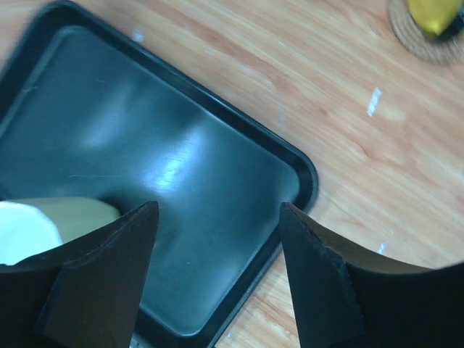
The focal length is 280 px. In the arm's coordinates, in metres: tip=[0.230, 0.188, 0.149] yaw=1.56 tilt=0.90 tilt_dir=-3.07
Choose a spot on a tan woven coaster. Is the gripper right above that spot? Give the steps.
Tan woven coaster: at (448, 52)
Where the gripper would land: (236, 196)
Offset right in the image ~ 0.198 m
Offset up in the image ~ 0.136 m
Image right, in the arm's axes = (cos(yaw), sin(yaw)) = (cos(1.56), sin(1.56)) = (0.011, 1.000)
Image up, in the arm's axes = (-sin(yaw), cos(yaw)) = (-1.000, 0.011)
Move = offset right * image right + offset up * image up = 0.198 * (0.011, 1.000) + 0.136 * (-1.000, 0.011) = (-0.134, 0.199) m
Target = tip + move = (0.230, 0.188) + (-0.134, 0.199) = (0.096, 0.387) m
Length of the move = sqrt((-0.134)**2 + 0.199**2) = 0.240 m
Lined up (within 0.02 m)? 0.240 >= 0.02, so no
